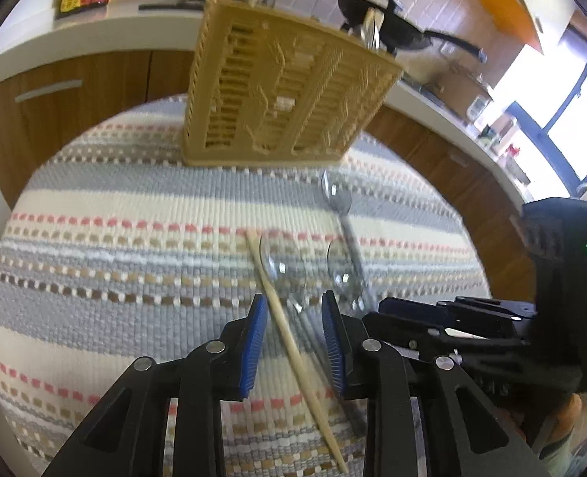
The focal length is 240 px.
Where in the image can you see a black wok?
[405, 33]

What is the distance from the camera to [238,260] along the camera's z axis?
0.172 meters

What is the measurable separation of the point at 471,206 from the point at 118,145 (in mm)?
1064

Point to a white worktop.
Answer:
(90, 30)

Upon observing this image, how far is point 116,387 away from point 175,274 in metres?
0.103

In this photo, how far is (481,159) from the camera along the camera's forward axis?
23.46 inches

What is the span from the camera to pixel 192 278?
0.499 ft

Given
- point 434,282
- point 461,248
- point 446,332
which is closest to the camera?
point 446,332

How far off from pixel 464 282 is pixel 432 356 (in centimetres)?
22.5

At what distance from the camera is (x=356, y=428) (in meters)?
0.131

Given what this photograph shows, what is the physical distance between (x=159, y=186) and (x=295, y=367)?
17.4 cm

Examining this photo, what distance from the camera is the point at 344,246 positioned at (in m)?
0.217

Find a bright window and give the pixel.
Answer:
(565, 109)

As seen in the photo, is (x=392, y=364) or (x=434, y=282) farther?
(x=434, y=282)

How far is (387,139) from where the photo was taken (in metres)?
0.490

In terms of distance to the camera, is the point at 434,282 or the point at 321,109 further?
the point at 434,282

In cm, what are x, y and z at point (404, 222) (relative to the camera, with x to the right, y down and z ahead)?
(13.5, -2.0, 27.5)

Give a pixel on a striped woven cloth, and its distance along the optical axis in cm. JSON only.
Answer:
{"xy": [98, 215], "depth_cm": 14.3}

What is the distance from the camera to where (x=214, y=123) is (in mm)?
173

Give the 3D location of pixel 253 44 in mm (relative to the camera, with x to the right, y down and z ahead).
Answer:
(-27, -129, 122)

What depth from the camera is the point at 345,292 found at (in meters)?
0.191
